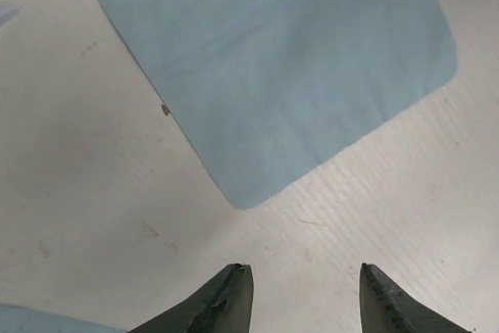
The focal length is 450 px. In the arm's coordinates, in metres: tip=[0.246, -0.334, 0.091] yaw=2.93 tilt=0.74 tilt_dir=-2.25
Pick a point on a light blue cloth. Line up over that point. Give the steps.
Light blue cloth: pixel (289, 56)
Going straight down, the gripper lands at: (250, 226)
Offset right in the image ≈ 0.019 m
Offset up in the image ≈ 0.079 m
Image right, in the arm's axes = (cos(yaw), sin(yaw)) = (cos(2.93), sin(2.93)) = (-0.978, 0.210)
Image up, in the arm's axes = (-sin(yaw), cos(yaw)) = (-0.210, -0.978)
Move = offset right × image right + offset up × image up = 0.019 × (-0.978, 0.210) + 0.079 × (-0.210, -0.978) = (-0.035, -0.073) m
Target = tip + move = (0.246, -0.334) + (-0.035, -0.073) = (0.211, -0.407) m
Distance to move = √((-0.035)² + (-0.073)²) = 0.081 m
Lined up before the move (within 0.02 m)? 0.081 ≥ 0.02, so no
